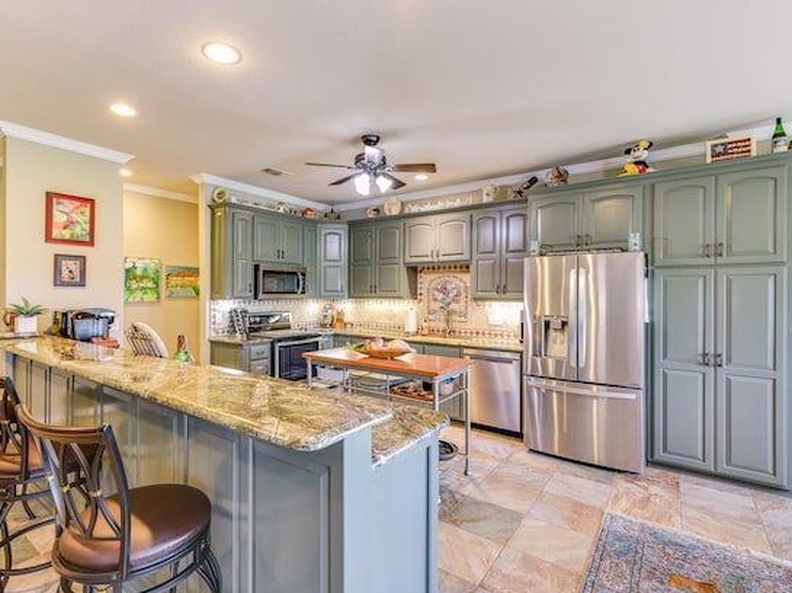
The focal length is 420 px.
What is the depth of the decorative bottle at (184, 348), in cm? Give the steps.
Edges: (183, 334), (183, 362)
Actual size ~ 15.5 cm
Size in pixels = 362 - 334 = 28 px
Distance from the camera = focal length * actual size / size in pixels = 420 * 15.5 / 28 = 232.5 cm
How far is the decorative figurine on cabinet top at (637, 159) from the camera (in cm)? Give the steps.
Edges: (638, 141), (637, 174)
Actual size ~ 27.9 cm
Size in pixels = sqrt((638 - 637)**2 + (174 - 141)**2) = 33 px
Distance from the camera = focal length * actual size / size in pixels = 420 * 27.9 / 33 = 355.1 cm
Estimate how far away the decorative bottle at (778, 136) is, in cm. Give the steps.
Edges: (779, 116), (779, 151)
Actual size ~ 25.6 cm
Size in pixels = 151 - 116 = 35 px
Distance from the camera = focal length * actual size / size in pixels = 420 * 25.6 / 35 = 307.2 cm
